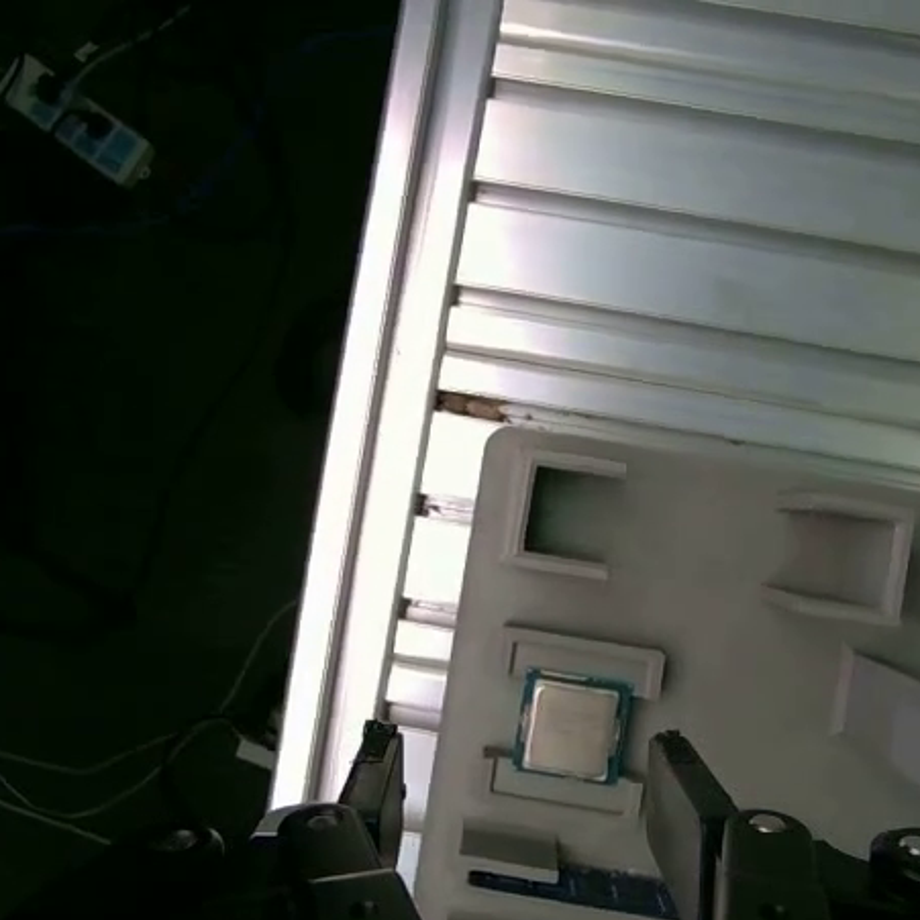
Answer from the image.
**Not the length, the width: how wide is the cpu?**
It's about 3.7 cm across.

**What is the depth value of the cpu?**
Its depth is about 28.4 cm.

**Need depth of the ribbed table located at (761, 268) from the camera.**
I'd say 30.0 cm.

**Looking at this photo, what's the depth of the grey tray?**
Close to 29.5 cm.

